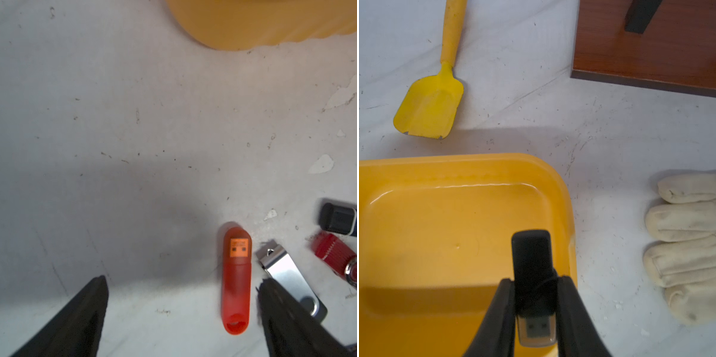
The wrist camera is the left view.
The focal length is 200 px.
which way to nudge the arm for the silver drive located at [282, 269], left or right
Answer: The answer is right.
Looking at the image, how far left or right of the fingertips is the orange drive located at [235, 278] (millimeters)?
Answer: Close to 29 millimeters to the right.
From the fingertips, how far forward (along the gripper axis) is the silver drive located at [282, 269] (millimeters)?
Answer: 27 millimeters in the pointing direction.
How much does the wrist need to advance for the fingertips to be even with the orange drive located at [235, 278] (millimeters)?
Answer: 20 millimeters along the approach axis.
